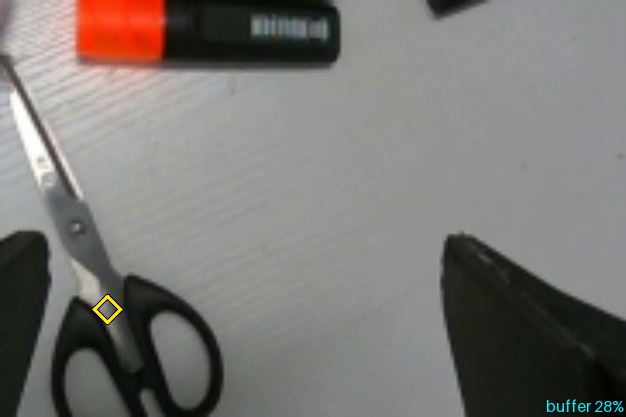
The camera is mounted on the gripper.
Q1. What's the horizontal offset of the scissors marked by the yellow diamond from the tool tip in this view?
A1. 5.6 centimetres to the left, more or less.

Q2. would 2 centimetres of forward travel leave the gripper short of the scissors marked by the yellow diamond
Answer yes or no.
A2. Yes.

